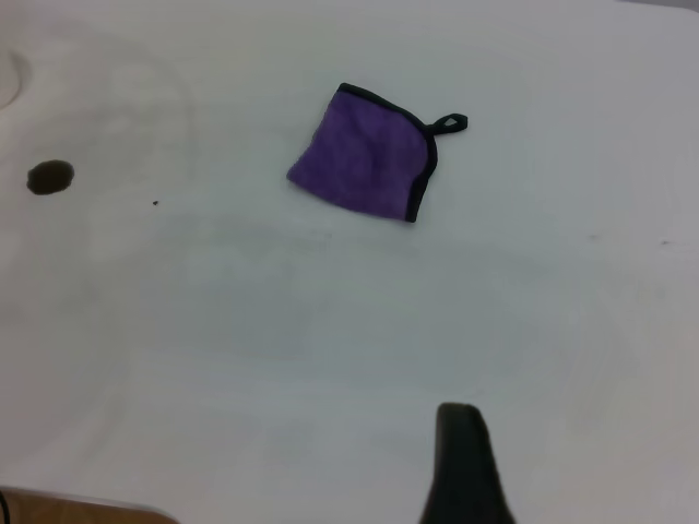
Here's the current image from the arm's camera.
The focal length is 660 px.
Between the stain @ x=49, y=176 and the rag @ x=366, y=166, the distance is twenty-eight centimetres.
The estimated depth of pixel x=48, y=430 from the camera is forty-seven centimetres.
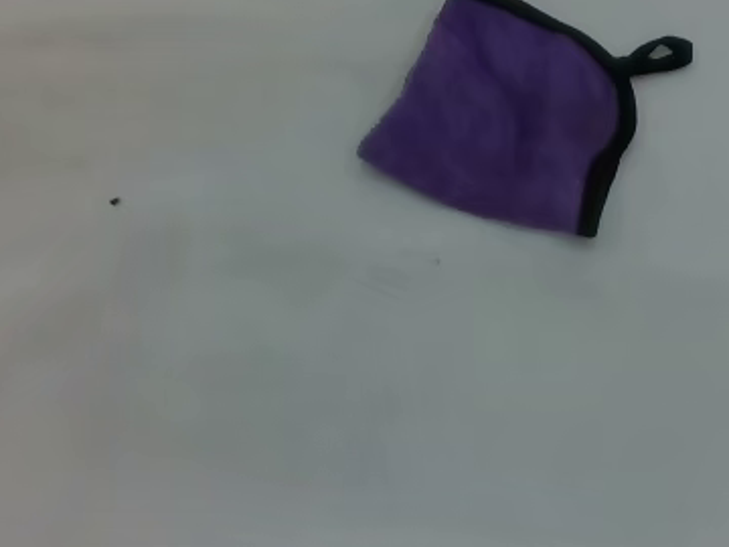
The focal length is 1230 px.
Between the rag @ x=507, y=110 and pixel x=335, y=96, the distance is nine centimetres.
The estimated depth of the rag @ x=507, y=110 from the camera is sixty centimetres.
